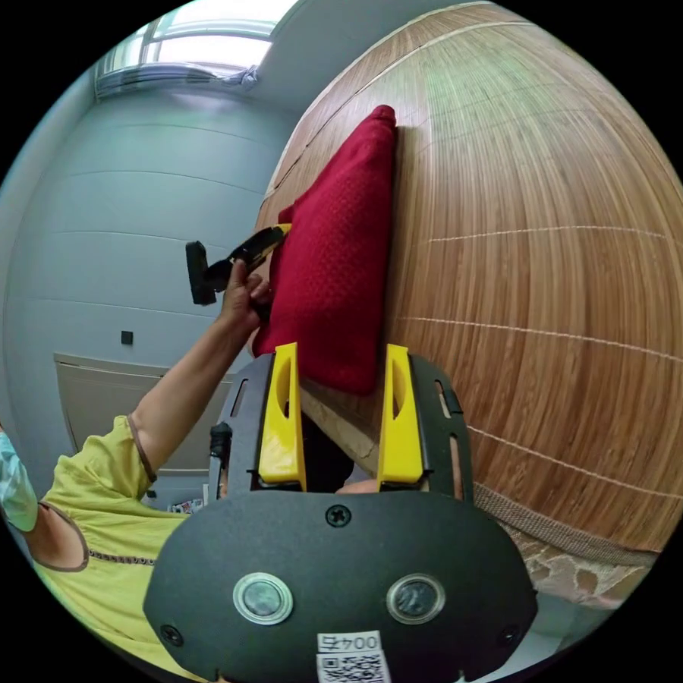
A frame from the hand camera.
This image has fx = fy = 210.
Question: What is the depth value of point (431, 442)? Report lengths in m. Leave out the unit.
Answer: 0.067

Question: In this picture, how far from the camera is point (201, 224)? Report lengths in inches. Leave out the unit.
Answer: 57.2

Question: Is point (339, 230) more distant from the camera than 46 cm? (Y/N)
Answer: N

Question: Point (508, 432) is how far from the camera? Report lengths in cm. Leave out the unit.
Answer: 10.8

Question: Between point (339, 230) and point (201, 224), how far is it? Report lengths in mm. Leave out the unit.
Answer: 1977

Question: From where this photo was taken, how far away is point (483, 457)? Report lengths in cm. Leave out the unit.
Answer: 11.7

